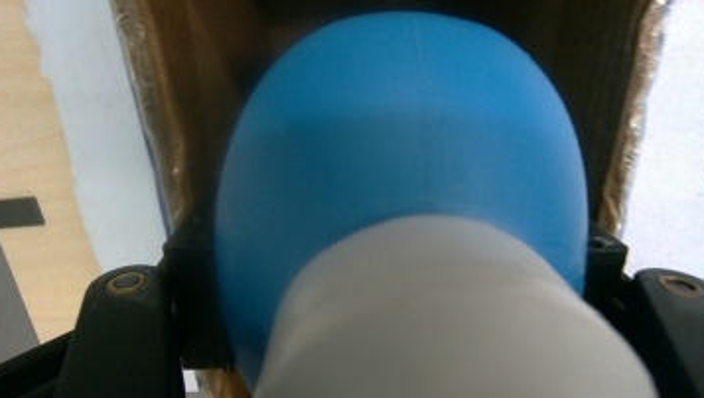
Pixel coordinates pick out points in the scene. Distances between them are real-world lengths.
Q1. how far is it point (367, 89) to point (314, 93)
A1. 1.0 centimeters

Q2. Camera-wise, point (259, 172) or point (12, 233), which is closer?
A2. point (259, 172)

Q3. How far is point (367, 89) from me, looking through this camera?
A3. 7.7 centimeters

